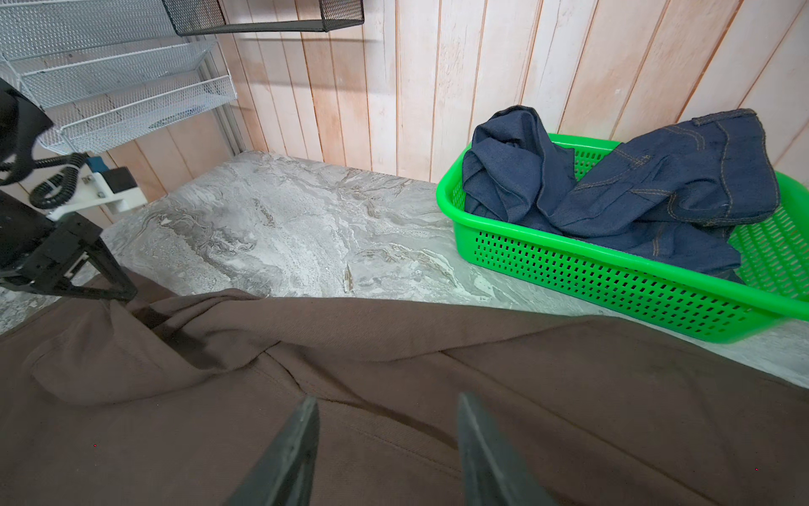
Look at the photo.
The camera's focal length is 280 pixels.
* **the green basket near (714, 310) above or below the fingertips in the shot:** above
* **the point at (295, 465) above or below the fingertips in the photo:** below
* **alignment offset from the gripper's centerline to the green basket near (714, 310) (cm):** right by 30.7, down by 7.7
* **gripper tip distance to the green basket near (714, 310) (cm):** 34.8
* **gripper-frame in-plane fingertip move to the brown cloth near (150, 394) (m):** left by 0.244, down by 0.175
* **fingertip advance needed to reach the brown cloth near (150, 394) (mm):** 142
